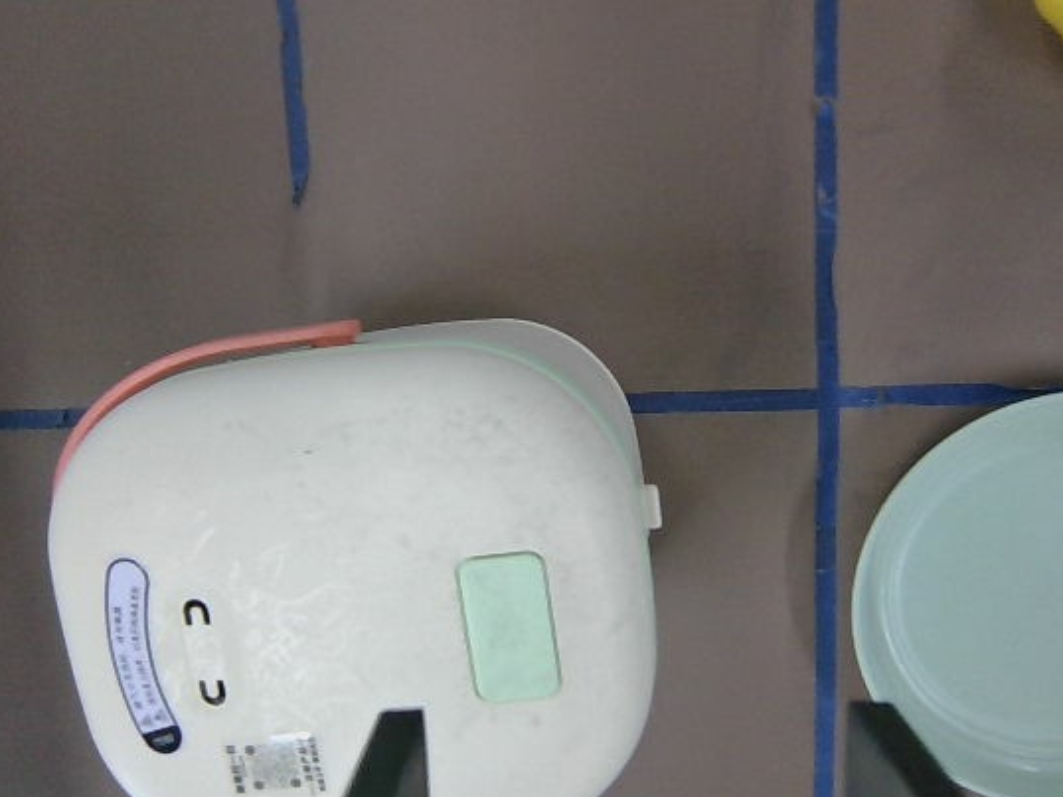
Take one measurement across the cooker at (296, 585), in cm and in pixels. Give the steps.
True size ≈ 18.5 cm
Endpoints: (54, 588), (651, 581)
Size in pixels = √((651 - 54)² + (588 - 581)²) = 597 px
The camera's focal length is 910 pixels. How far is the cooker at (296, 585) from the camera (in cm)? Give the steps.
Depth = focal length · true size / size in pixels = 910 · 18.5 / 597 = 28.2 cm
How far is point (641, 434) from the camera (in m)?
0.440
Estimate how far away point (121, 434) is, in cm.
27.4
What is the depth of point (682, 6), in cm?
40.4
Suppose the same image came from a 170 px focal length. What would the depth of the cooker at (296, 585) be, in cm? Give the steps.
Depth = focal length · true size / size in pixels = 170 · 18.5 / 597 = 5.3 cm
